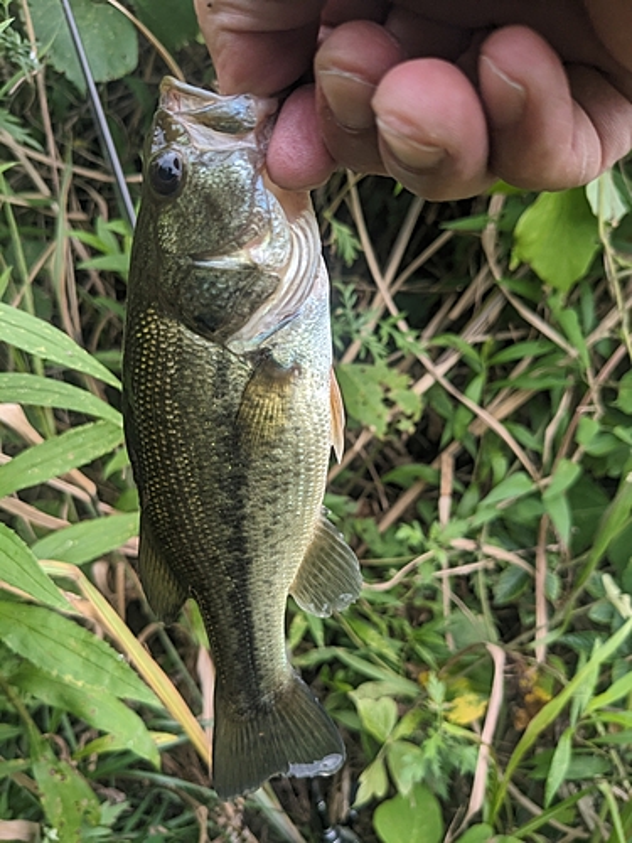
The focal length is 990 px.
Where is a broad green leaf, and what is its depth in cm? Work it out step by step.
Pixel: (90, 708)
Endpoints: (19, 670), (159, 754)
Span in the image = sqrt((159 - 19)**2 + (754 - 670)**2) = 163 px
True span ~ 4.3 cm
Distance from the camera = focal length * true span / span in the image = 990 * 4.3 / 163 = 26.1 cm
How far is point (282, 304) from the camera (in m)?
0.238
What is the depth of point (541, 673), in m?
0.358
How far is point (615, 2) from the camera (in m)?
0.193
